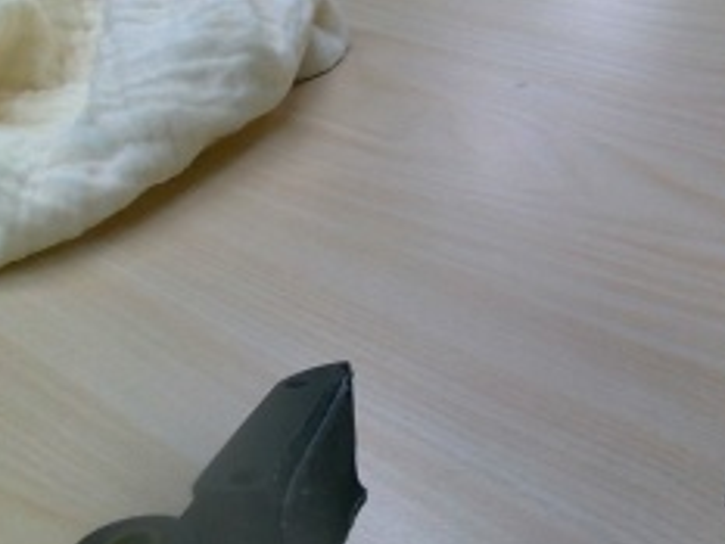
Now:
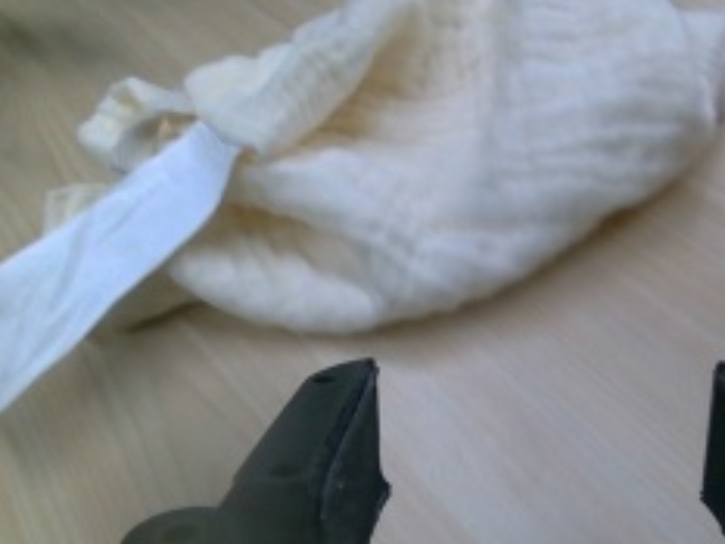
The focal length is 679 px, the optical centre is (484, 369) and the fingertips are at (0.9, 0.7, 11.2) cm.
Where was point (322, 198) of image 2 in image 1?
out of view
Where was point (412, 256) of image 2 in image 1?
[23, 186]
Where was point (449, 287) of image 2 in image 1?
[63, 206]
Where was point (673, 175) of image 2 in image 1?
[269, 105]
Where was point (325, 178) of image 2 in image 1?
out of view
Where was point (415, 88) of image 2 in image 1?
[50, 81]
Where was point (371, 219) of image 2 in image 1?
out of view
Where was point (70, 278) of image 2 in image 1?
out of view
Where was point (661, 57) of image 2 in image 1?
[223, 3]
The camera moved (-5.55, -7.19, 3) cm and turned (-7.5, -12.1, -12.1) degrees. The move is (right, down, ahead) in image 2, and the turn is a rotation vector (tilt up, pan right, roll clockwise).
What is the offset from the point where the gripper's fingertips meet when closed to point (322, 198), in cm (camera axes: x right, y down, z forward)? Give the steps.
In image 1: out of view, so can't triangulate
Depth ≈ 18.5 cm
Right of the camera = (x - centre x) * depth / focal length = (322 - 484) * 18.5 / 679 = -4.4 cm
Down from the camera = (y - centre y) * depth / focal length = (198 - 369) * 18.5 / 679 = -4.7 cm
From the fingertips = (right, down, depth) - fingertips = (-4.4, -4.7, 18.5) - (0.9, 0.7, 11.2) = (-5.3, -5.4, 7.3) cm
If I closed now, would that point be between the fingertips? no
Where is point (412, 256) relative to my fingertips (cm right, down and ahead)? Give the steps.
In image 1: (23, 186)
Lens distortion: small
With the camera's turn undone = (23, 186) rotated by (7.5, 12.1, 12.1) degrees = (244, 37)
Shift in y = 37 - 256 = -219 px
Pixels from centre = 37 - 369 = -332 px
Depth = (focal length * move down - pixels from centre * move ahead) / shift = (679 * (-7.19) - (-332) * 3) / (-219) = (-4882.01 - (-996)) / (-219) = -3886.01 / (-219) = 17.7 cm
Right of the camera = (x - centre x) * depth / focal length = (412 - 484) * 17.7 / 679 = -1.9 cm
Down from the camera = (y - centre y) * depth / focal length = (256 - 369) * 17.7 / 679 = -2.9 cm
From the fingertips = (right, down, depth) - fingertips = (-1.9, -2.9, 17.7) - (0.9, 0.7, 11.2) = (-2.8, -3.6, 6.5) cm
If I closed now, would that point be between the fingertips? no
